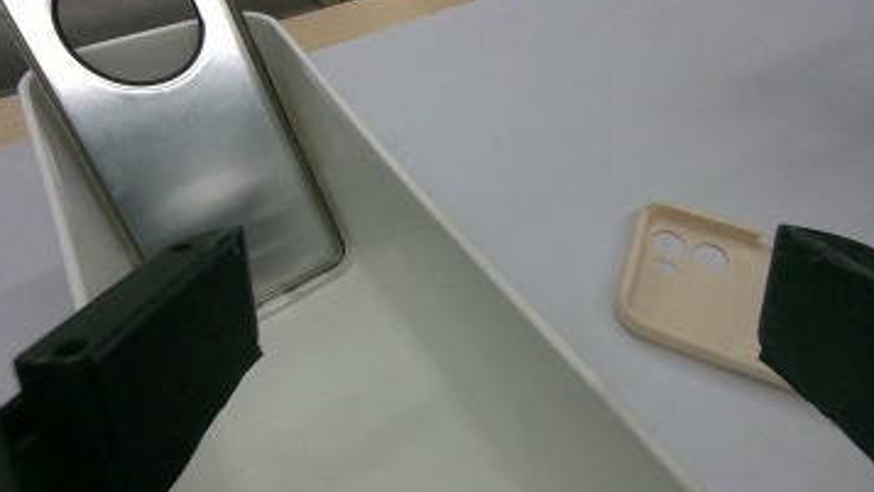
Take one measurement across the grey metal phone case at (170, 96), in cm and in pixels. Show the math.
True size ≈ 7.9 cm
Opposite edges: (76, 144), (256, 54)
Apparent size = √((256 − 76)² + (144 − 54)²) = 201 px
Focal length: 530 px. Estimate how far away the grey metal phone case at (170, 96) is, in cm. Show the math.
Distance = focal length × true size ÷ apparent size = 530 × 7.9 ÷ 201 = 20.8 cm
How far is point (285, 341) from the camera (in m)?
0.228
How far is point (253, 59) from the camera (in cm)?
23.6
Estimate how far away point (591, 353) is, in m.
0.230
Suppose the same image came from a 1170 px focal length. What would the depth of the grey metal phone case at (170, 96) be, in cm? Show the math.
Distance = focal length × true size ÷ apparent size = 1170 × 7.9 ÷ 201 = 46.0 cm
